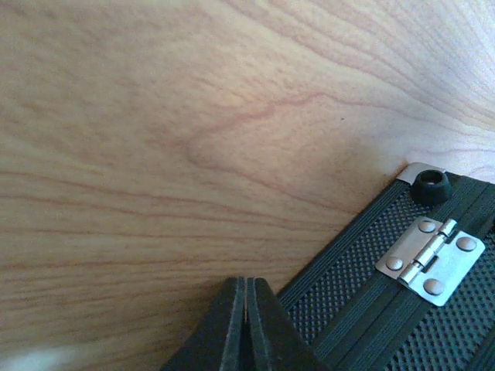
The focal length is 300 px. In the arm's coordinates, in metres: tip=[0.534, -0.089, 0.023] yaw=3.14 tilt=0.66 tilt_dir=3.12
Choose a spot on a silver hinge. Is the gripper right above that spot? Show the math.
Silver hinge: at (428, 264)
Spot straight below the gripper: (233, 283)
Error right in the image ≈ 0.061 m
Error up in the image ≈ 0.000 m
Image right, in the arm's axes = (cos(yaw), sin(yaw)) = (cos(3.14), sin(3.14)) = (-1.000, 0.002)
Image up, in the arm's axes = (-sin(yaw), cos(yaw)) = (-0.002, -1.000)
Move = error right · image right + error up · image up = 0.061 · (-1.000, 0.002) + 0.000 · (-0.002, -1.000) = (-0.061, 0.000) m
Target = tip + move = (0.534, -0.089) + (-0.061, 0.000) = (0.473, -0.089) m
Length of the move = √((-0.061)² + 0.000²) = 0.061 m
Lined up (within 0.02 m)? 0.061 ≥ 0.02, so no
